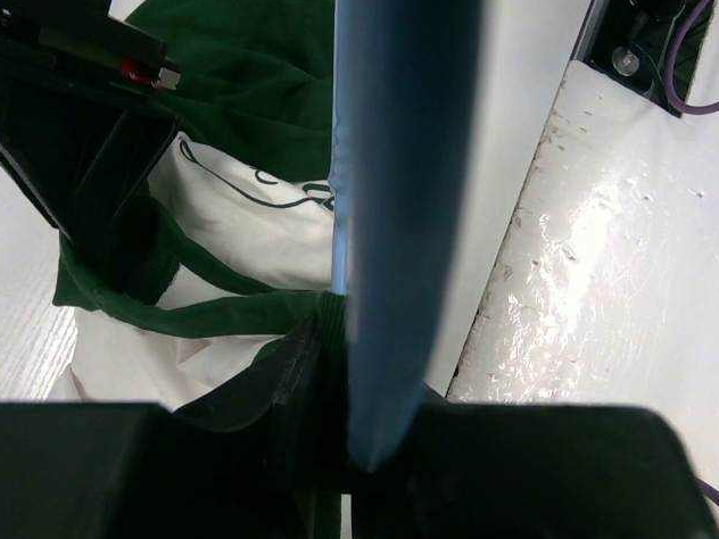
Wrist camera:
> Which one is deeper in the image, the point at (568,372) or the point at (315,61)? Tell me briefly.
The farther one is the point at (568,372).
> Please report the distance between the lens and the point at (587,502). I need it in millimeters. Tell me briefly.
Depth: 29 mm.
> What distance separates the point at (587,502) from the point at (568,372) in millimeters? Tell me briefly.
Estimated: 398 mm.
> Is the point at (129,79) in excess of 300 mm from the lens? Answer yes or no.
no
